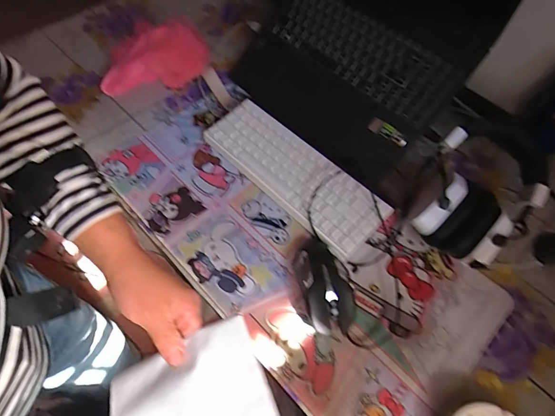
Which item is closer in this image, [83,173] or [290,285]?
[83,173]

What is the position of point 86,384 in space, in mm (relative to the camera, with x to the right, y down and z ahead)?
(-369, 340, 672)

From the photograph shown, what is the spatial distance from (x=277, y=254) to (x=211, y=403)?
0.220 metres

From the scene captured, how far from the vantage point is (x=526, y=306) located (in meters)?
0.457

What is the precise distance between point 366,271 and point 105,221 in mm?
325

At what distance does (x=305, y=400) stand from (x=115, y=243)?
273mm

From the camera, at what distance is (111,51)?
24.86 inches

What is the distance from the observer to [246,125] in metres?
0.561

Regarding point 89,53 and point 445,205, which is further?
point 89,53

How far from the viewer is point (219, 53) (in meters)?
0.683

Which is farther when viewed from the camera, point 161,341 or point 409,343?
point 409,343

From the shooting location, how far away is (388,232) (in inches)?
19.87

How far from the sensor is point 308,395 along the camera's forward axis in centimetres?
40.1

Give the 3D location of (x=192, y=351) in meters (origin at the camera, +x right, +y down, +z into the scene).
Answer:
(-0.076, 0.127, 0.308)

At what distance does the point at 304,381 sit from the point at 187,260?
21.5 cm

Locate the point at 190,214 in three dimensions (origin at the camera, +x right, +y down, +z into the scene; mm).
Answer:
(-128, 9, 512)

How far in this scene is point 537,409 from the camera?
40.1 cm

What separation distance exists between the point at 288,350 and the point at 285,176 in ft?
0.793

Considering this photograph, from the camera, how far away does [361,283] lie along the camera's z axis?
46.4 cm

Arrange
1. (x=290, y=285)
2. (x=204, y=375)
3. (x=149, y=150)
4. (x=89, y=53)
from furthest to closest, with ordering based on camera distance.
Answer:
1. (x=89, y=53)
2. (x=149, y=150)
3. (x=290, y=285)
4. (x=204, y=375)

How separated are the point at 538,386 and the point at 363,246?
0.838 feet

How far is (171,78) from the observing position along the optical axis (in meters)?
0.629

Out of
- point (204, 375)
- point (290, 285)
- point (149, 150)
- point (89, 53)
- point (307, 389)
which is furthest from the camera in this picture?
point (89, 53)
